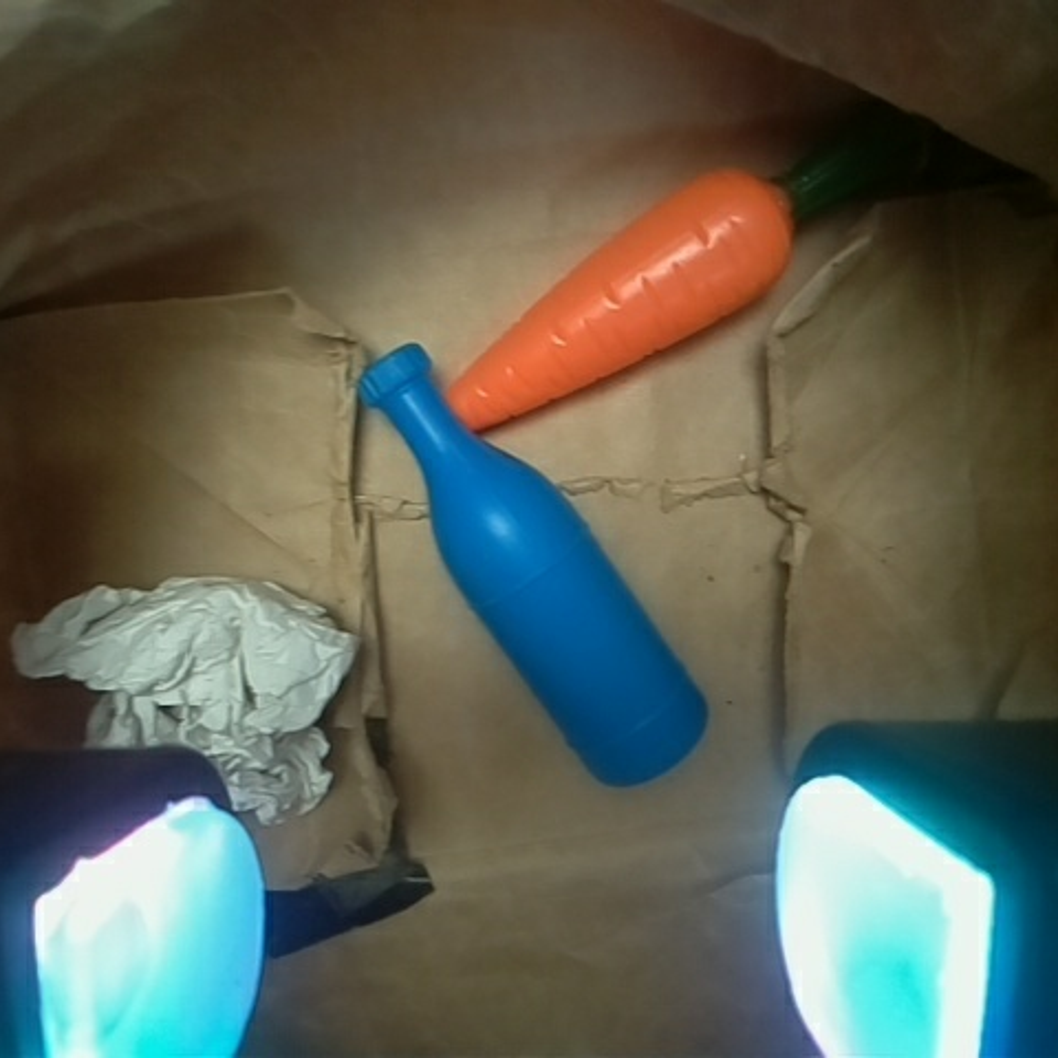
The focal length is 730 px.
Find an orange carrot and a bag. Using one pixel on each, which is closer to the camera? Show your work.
Orange carrot: at (635, 294), depth ≈ 15.5 cm
Bag: at (124, 441), depth ≈ 17.8 cm
Comparison: 15.5 < 17.8
Closer to the camera: orange carrot
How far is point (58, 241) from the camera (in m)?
0.16
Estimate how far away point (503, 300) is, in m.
0.17
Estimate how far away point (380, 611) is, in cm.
18.3
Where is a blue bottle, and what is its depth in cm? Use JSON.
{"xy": [538, 578], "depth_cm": 15.3}
